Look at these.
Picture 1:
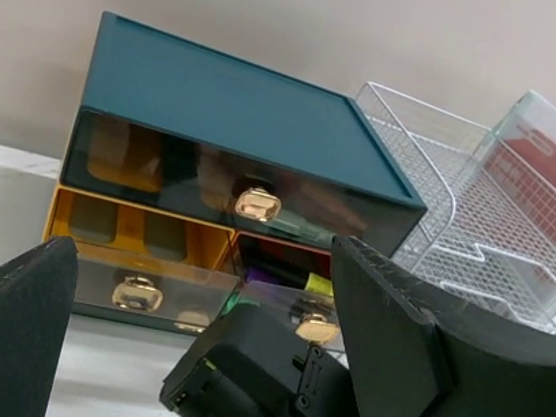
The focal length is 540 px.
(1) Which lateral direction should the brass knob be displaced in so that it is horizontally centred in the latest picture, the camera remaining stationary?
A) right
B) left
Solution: A
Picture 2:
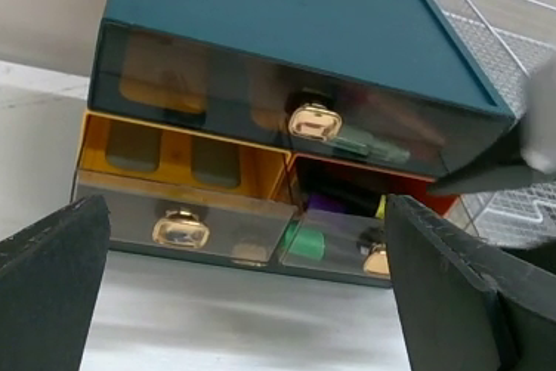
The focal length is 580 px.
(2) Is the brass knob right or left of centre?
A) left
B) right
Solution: A
